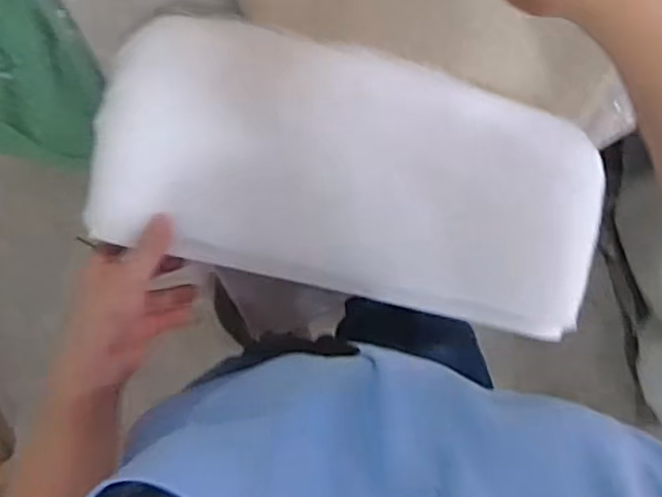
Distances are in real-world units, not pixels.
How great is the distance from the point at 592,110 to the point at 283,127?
0.322 metres

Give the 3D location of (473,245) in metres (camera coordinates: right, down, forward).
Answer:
(0.140, -0.003, 0.682)

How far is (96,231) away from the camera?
0.606 meters

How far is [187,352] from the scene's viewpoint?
1402 mm

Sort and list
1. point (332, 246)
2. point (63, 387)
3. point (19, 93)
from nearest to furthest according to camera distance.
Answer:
point (63, 387) → point (332, 246) → point (19, 93)

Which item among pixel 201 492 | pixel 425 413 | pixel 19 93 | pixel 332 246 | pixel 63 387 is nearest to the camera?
pixel 201 492

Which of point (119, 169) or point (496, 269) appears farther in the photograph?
point (496, 269)

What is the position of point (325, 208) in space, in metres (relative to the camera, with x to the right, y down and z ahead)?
(-0.005, -0.038, 0.654)

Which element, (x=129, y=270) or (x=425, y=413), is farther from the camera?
(x=129, y=270)

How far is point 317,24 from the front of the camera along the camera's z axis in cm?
68.8

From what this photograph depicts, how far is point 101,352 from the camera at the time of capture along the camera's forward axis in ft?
1.742

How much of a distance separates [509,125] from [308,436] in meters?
0.424

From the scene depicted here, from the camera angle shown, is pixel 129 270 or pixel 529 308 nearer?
pixel 129 270

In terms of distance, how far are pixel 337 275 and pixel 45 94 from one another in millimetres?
407

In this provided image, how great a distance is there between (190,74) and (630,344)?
118.9 cm

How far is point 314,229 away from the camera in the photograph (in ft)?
2.141

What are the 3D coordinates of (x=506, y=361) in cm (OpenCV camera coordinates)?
(39.3, 25.4, 155.8)

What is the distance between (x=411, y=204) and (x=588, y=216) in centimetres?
17.3

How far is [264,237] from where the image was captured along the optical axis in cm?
64.1

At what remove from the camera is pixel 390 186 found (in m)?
0.668

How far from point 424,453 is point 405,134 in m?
0.396

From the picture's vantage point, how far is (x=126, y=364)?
1.858ft

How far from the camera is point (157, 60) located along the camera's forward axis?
593mm
